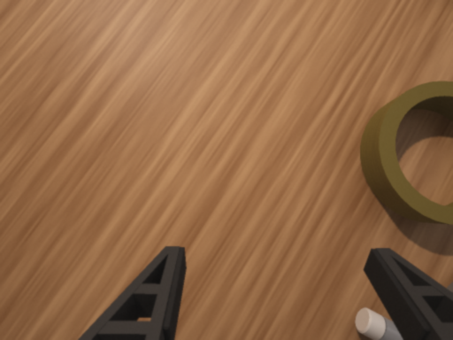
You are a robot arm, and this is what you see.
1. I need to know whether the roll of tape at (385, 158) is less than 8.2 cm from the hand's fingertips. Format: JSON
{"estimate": false}
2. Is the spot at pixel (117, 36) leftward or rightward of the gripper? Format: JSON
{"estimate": "left"}
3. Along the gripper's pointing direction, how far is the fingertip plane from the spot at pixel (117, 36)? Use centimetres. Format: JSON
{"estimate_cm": 17.0}
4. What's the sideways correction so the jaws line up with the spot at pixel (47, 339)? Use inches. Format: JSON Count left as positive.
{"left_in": 5.4}
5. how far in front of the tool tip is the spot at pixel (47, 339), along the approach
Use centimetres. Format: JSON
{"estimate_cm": 3.7}
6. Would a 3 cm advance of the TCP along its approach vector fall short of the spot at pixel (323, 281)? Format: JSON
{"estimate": true}
